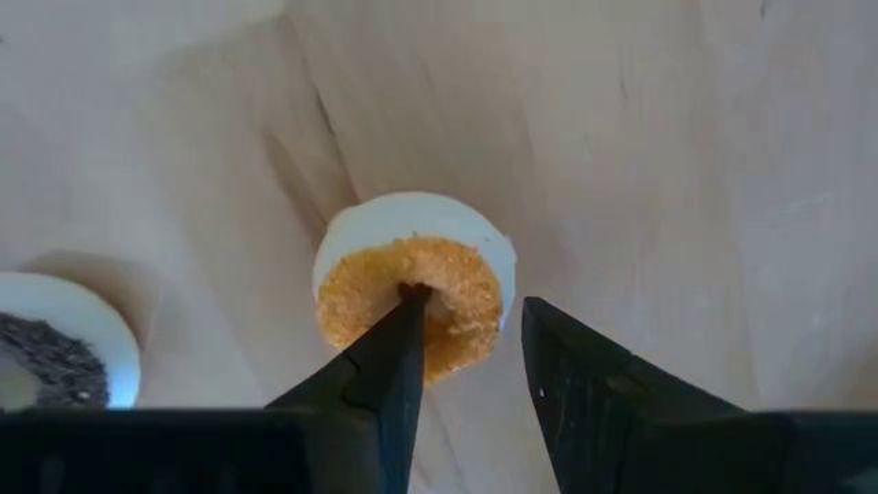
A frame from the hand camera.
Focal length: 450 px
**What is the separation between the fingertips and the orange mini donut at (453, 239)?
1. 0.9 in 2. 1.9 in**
1. 0.9 in

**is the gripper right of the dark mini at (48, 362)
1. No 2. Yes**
2. Yes

